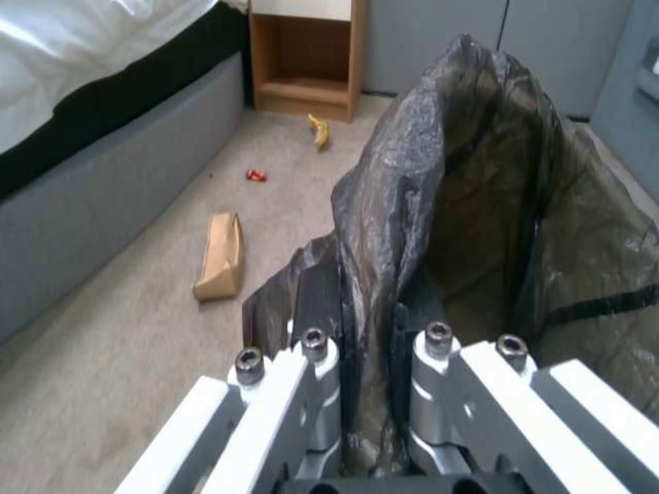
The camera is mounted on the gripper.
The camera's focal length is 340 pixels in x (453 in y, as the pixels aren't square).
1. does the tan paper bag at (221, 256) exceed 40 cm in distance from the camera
yes
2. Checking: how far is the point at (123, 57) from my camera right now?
Close to 67.0 cm.
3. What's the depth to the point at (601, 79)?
Depth: 133.7 cm.
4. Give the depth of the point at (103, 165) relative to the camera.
It's about 69.5 cm away.
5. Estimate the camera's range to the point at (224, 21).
I'd estimate 107.6 cm.
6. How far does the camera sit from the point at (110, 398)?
It's 54.4 cm away.
